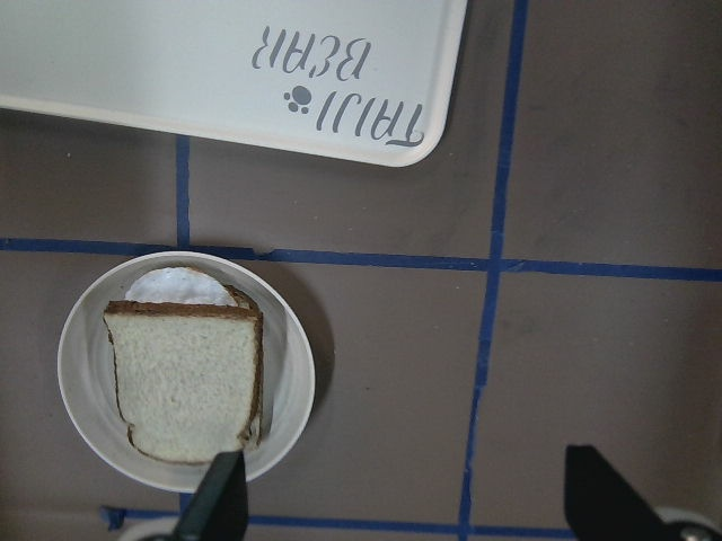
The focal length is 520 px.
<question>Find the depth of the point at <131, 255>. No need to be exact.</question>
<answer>That's 42 cm.</answer>
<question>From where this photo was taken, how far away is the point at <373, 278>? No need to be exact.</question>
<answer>Estimated at 42 cm.</answer>
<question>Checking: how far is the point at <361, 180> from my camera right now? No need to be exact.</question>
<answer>It's roughly 40 cm from the lens.</answer>
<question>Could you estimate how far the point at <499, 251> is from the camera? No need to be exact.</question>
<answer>Its depth is about 41 cm.</answer>
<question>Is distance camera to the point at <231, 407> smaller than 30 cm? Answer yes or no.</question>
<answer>no</answer>
